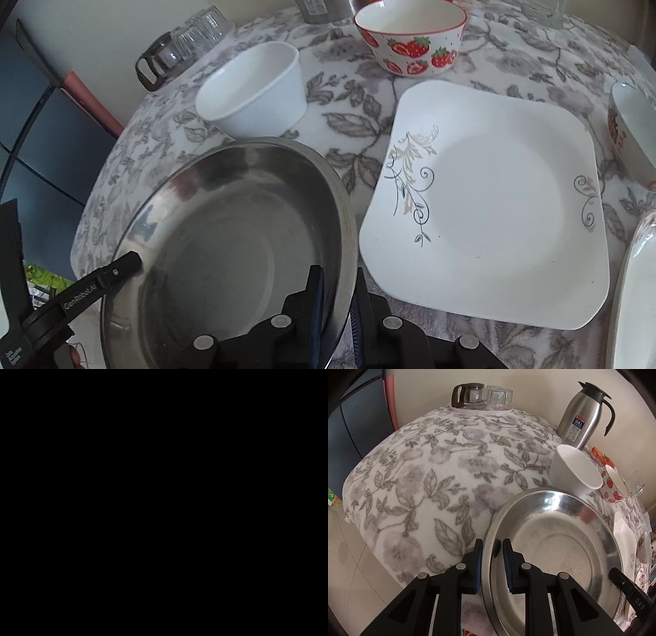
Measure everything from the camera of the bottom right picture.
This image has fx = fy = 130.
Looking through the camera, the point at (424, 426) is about 0.28 meters away.
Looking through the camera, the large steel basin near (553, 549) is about 0.15 meters away.
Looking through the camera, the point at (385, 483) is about 0.18 meters away.
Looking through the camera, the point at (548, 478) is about 0.23 meters away.
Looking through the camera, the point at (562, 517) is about 0.18 meters away.
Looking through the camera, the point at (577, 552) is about 0.15 meters away.
